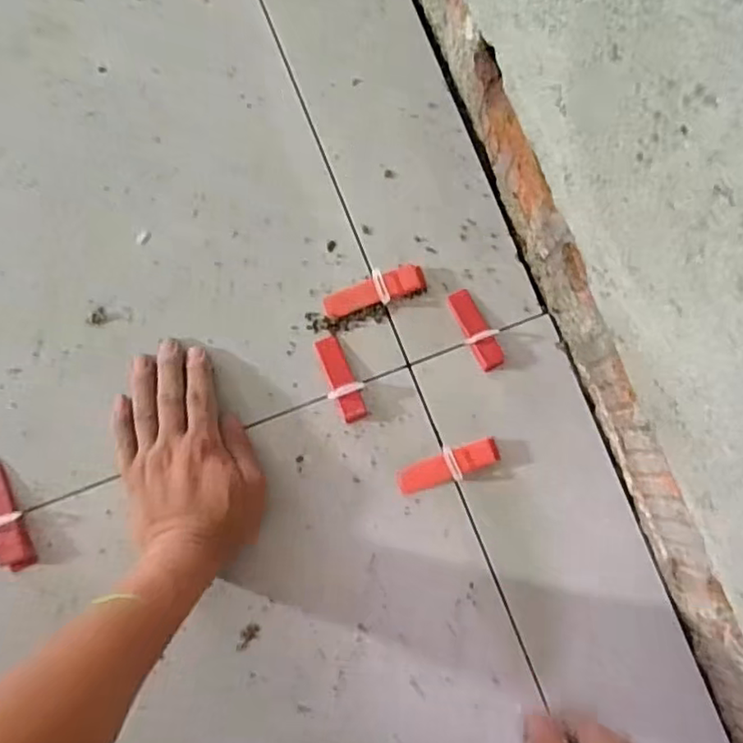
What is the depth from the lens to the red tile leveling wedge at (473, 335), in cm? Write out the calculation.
Edge pixels: (456, 291), (497, 369)
Actual size across the view ≈ 7.7 cm
Size in the image = sqrt((497 - 456)^2 + (369 - 291)^2) = 88 px
Focal length ≈ 620 px
Distance = focal length * actual size / size in the image = 620 * 7.7 / 88 = 54.2 cm
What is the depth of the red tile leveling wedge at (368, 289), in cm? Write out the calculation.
Edge pixels: (322, 309), (424, 274)
Actual size across the view ≈ 9.1 cm
Size in the image = sqrt((424 - 322)^2 + (309 - 274)^2) = 108 px
Distance = focal length * actual size / size in the image = 620 * 9.1 / 108 = 52.2 cm
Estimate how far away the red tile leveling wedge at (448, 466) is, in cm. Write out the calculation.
Edge pixels: (396, 482), (499, 451)
Actual size across the view ≈ 9.0 cm
Size in the image = sqrt((499 - 396)^2 + (482 - 451)^2) = 108 px
Distance = focal length * actual size / size in the image = 620 * 9.0 / 108 = 51.7 cm
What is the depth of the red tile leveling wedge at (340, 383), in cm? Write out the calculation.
Edge pixels: (318, 337), (362, 419)
Actual size across the view ≈ 7.7 cm
Size in the image = sqrt((362 - 318)^2 + (419 - 337)^2) = 93 px
Distance = focal length * actual size / size in the image = 620 * 7.7 / 93 = 51.3 cm
